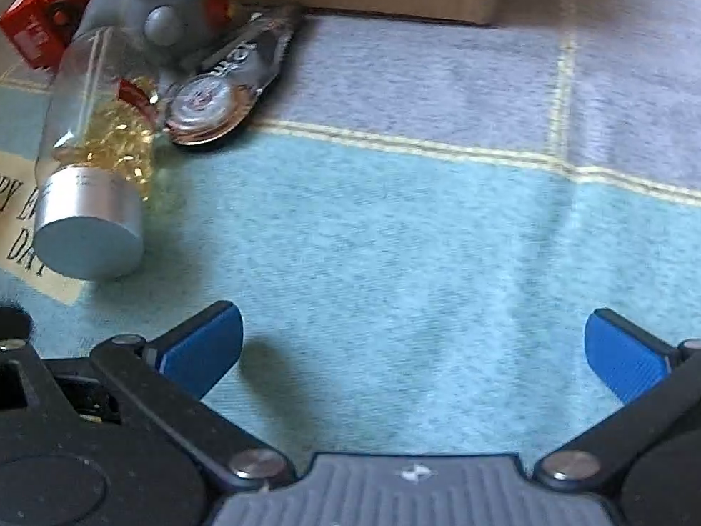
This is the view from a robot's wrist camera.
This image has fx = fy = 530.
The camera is 15.1 cm above the table.
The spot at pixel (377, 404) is 0.0 cm above the table.
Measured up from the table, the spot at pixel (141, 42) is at 2.8 cm.
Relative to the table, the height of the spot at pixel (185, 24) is 3.0 cm.
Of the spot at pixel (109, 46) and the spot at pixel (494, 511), the spot at pixel (109, 46) is lower.
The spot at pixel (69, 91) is 3.9 cm above the table.
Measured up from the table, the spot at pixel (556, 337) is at 0.0 cm.
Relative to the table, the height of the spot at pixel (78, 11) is 3.5 cm.
